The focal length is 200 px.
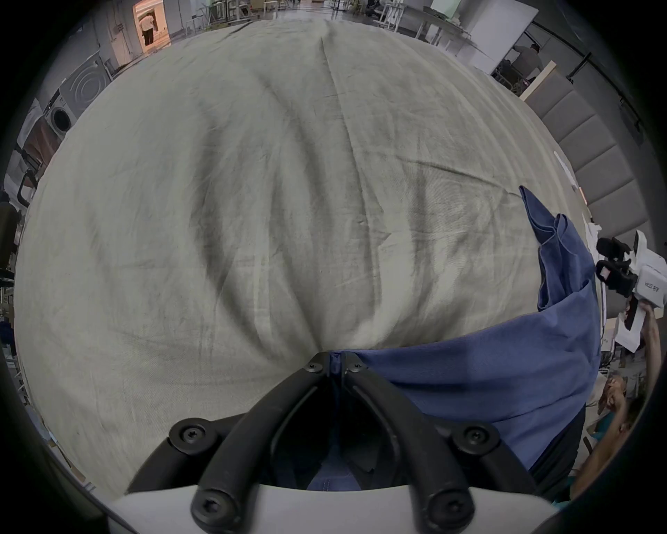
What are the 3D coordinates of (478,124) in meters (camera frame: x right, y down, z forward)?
(0.183, -0.181, 0.160)

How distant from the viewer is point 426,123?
14.1 centimetres

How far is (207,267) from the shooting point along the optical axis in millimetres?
108

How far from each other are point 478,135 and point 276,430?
0.297 meters

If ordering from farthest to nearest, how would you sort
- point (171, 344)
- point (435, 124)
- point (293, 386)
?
point (435, 124) > point (171, 344) > point (293, 386)

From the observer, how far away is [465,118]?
157 millimetres

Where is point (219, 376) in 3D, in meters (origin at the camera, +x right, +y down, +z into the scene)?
(-0.072, 0.068, 0.099)

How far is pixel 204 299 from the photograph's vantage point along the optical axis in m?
0.106

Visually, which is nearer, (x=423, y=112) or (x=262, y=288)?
(x=262, y=288)

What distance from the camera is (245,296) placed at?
0.364 feet

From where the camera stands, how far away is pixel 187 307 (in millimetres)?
104

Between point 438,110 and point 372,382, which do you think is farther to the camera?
point 438,110

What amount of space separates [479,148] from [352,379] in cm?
23.9

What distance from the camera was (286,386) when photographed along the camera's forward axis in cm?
7.2

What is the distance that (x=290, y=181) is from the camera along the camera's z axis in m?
0.124

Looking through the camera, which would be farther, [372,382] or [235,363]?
[235,363]

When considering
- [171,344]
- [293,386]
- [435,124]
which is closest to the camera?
[293,386]

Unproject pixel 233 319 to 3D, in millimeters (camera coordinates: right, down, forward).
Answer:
(-61, 31, 108)

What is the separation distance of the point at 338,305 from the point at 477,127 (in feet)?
0.860

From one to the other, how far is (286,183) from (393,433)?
14.4 cm

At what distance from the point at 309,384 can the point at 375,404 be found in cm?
2.9

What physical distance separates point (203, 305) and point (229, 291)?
0.021m

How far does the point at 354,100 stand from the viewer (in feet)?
0.442
